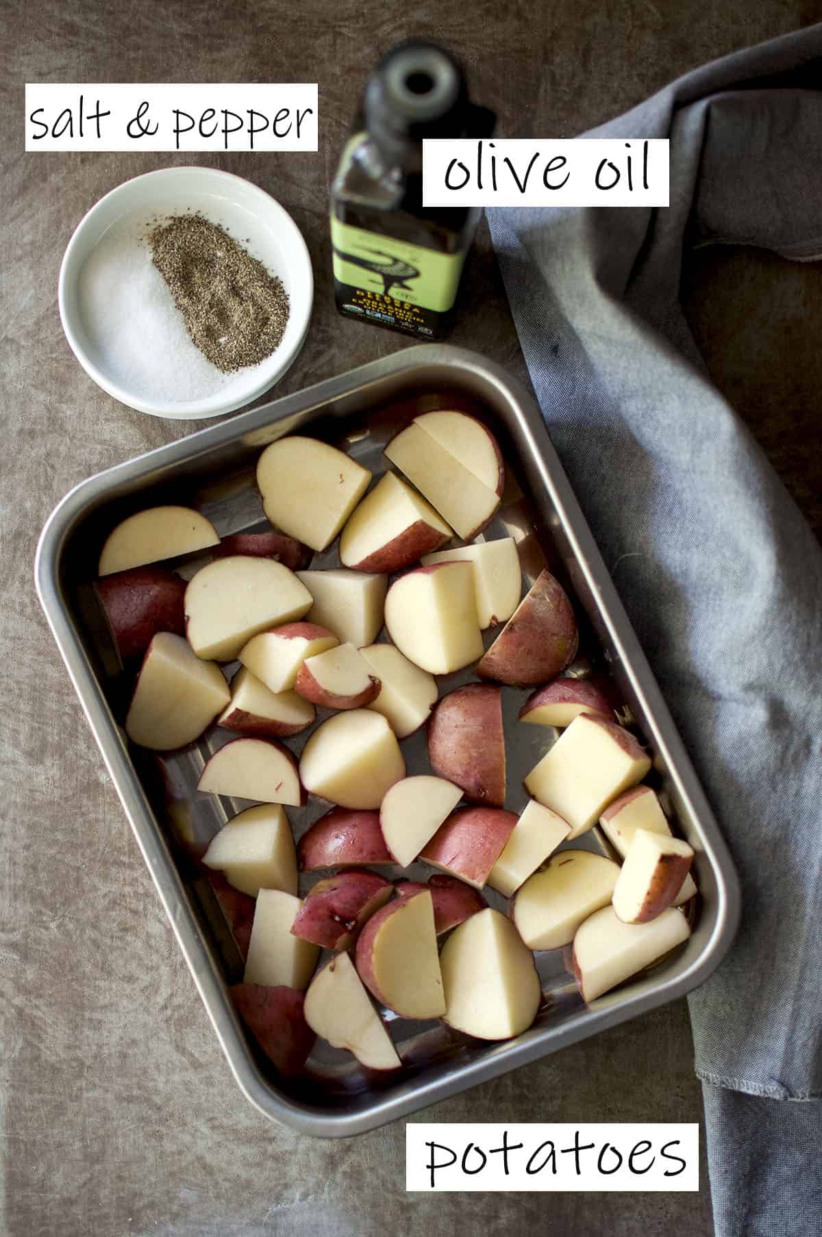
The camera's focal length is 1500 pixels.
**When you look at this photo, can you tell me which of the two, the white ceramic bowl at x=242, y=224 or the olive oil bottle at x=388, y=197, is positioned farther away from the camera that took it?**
white ceramic bowl

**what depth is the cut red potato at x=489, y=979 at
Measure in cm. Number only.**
65.5

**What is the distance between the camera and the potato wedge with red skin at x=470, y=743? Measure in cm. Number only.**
66.3

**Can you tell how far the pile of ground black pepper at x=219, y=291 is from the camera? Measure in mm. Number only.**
680

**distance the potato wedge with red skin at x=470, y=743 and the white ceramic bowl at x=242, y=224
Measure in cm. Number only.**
26.0

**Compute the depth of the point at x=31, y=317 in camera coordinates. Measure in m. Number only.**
0.705

